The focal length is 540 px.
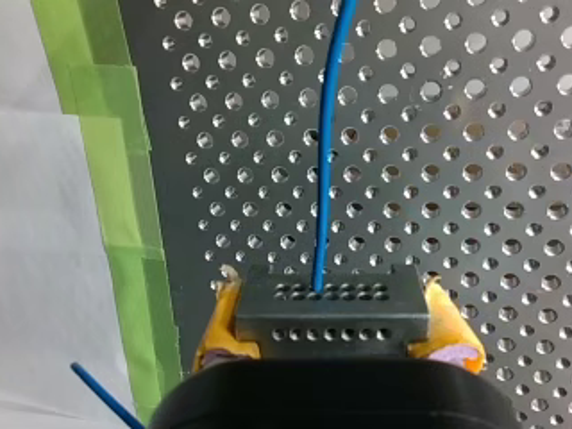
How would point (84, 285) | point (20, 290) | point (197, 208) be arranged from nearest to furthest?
point (197, 208), point (84, 285), point (20, 290)

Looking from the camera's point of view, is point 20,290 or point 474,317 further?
point 20,290

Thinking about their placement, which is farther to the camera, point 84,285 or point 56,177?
point 84,285

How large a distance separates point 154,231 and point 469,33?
0.206 m

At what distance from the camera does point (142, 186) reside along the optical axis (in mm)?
320

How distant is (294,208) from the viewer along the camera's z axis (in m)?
0.297

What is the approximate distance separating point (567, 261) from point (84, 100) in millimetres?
271

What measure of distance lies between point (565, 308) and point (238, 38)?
21.8cm

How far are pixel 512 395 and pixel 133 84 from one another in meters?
0.275

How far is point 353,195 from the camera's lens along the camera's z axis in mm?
284

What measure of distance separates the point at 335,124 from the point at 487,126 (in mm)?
74

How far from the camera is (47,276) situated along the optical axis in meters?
0.377

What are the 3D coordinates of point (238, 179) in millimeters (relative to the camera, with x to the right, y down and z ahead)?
(-26, -19, 300)

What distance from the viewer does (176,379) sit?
1.224 ft

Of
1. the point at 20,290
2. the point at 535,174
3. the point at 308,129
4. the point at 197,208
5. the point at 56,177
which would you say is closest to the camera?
the point at 535,174

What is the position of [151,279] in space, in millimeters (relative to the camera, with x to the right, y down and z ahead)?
(-85, 41, 345)

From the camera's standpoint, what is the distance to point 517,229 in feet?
0.873

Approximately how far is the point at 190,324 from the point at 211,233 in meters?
0.070

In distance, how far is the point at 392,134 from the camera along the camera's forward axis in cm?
26.8

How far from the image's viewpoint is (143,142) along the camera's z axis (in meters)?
0.308

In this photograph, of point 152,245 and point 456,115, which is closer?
point 456,115

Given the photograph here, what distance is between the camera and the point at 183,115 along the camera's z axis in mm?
295

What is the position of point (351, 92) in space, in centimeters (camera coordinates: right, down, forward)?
(3.2, -6.0, 26.5)
